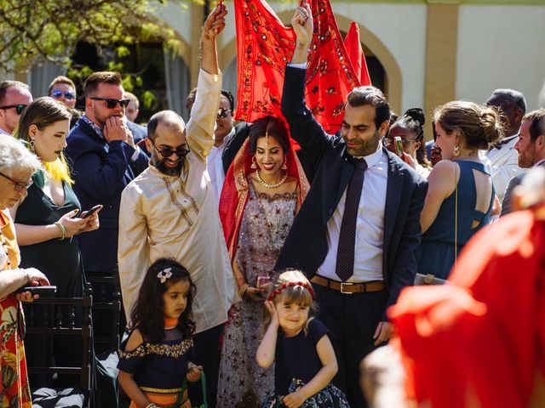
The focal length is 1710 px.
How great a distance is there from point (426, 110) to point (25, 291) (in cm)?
2286

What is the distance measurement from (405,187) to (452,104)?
790mm

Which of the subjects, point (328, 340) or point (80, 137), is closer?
point (328, 340)

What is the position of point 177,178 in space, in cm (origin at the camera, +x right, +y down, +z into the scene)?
(-50, -13, 906)

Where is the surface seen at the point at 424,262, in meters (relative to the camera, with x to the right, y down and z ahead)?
(0.79, 0.30, 8.87)

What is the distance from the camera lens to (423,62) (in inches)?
1181

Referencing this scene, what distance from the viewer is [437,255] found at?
8.80 m

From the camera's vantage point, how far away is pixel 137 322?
8664 mm

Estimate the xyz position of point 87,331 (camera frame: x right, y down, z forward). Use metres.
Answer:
(-0.93, 0.64, 8.58)

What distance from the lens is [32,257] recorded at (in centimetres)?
917

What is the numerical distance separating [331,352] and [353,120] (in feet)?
3.71

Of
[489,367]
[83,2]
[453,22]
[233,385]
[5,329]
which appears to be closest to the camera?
[489,367]

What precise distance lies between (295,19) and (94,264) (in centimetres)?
306

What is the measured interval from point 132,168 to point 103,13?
1187 centimetres

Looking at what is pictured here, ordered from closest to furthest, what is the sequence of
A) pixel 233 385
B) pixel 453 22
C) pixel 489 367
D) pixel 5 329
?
pixel 489 367
pixel 5 329
pixel 233 385
pixel 453 22

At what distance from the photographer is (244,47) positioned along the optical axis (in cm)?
995

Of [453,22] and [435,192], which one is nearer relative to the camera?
[435,192]

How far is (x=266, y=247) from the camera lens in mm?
10125

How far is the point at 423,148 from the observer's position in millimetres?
13367

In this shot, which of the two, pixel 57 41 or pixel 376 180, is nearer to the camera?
pixel 376 180

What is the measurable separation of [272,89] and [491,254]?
733 cm

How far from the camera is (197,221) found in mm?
9031

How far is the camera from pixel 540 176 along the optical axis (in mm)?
2508
